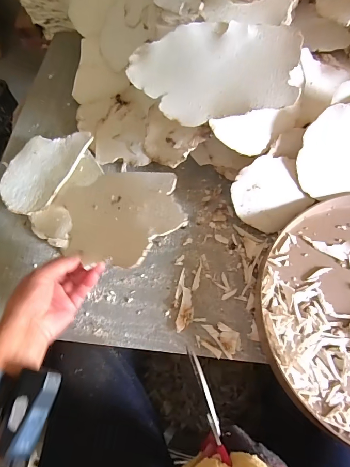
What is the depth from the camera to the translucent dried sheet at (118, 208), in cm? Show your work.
Edges: (30, 219), (187, 219)
True span parallel to the image plane ≈ 20.7 cm
Span in the image = 187 - 30 = 157 px
Focal length ≈ 340 px
Distance from the camera = focal length * true span / span in the image = 340 * 20.7 / 157 = 44.8 cm
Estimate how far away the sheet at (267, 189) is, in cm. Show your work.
Edges: (234, 211), (295, 162)
True span parallel to the image plane ≈ 10.7 cm
Span in the image = sqrt((295 - 234)^2 + (211 - 162)^2) = 78 px
Distance from the camera = focal length * true span / span in the image = 340 * 10.7 / 78 = 46.6 cm
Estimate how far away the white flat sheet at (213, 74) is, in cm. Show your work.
Edges: (127, 76), (302, 39)
True span parallel to the image plane ≈ 20.8 cm
Span in the image = sqrt((302 - 127)^2 + (76 - 39)^2) = 179 px
Distance from the camera = focal length * true span / span in the image = 340 * 20.8 / 179 = 39.5 cm
